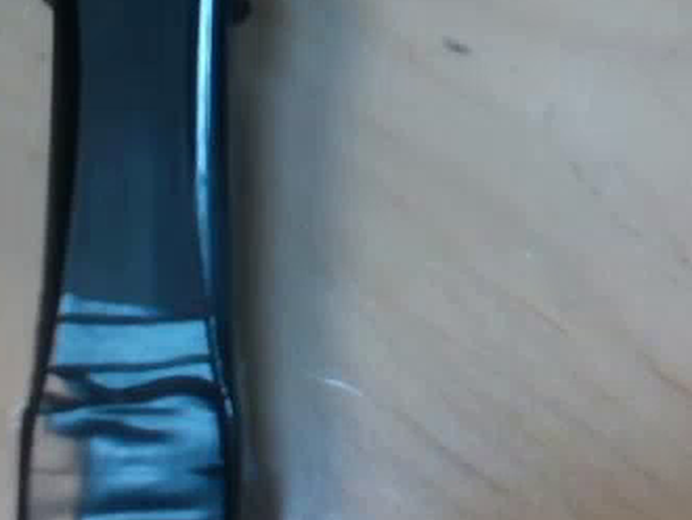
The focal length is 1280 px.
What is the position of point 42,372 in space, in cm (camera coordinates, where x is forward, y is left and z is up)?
(14.4, 3.4, -1.3)

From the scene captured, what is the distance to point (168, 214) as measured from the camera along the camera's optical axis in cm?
14.5

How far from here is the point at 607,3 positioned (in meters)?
0.18

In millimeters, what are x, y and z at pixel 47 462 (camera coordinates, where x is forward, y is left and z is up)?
(143, 34, -23)

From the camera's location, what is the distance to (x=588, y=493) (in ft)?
0.55

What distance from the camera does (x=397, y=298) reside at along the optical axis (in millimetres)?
173

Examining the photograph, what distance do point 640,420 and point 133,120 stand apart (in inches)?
3.02

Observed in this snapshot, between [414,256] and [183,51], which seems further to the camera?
[414,256]

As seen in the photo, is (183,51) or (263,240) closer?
(183,51)

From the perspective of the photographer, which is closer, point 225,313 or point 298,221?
point 225,313

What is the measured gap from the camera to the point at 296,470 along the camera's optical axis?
16.7cm

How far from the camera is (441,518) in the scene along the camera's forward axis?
16.5 cm

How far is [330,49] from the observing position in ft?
0.60

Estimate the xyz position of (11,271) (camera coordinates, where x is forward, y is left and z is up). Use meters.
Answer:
(0.175, 0.045, -0.002)

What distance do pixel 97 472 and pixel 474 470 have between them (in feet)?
0.17

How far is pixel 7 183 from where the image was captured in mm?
178

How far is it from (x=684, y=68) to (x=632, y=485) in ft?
0.20

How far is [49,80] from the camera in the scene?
7.17 inches
